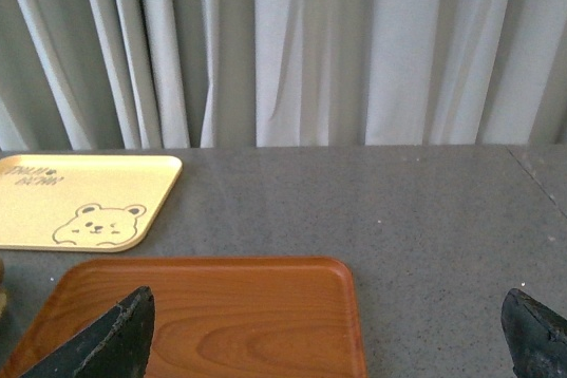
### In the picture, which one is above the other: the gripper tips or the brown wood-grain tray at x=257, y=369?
In the picture, the gripper tips are above the brown wood-grain tray at x=257, y=369.

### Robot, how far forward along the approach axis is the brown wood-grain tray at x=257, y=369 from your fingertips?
Estimated 16.1 centimetres.

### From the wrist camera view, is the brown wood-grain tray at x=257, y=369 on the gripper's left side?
yes

